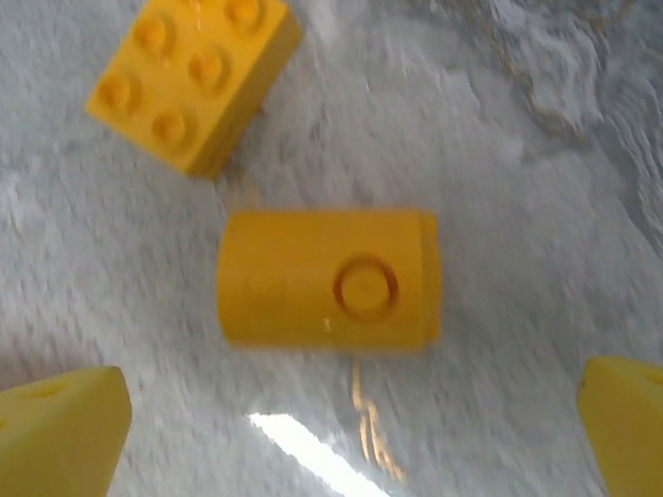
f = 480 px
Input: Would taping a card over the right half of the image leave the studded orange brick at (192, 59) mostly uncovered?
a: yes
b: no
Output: a
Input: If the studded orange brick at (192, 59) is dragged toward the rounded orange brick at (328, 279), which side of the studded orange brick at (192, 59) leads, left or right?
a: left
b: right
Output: b
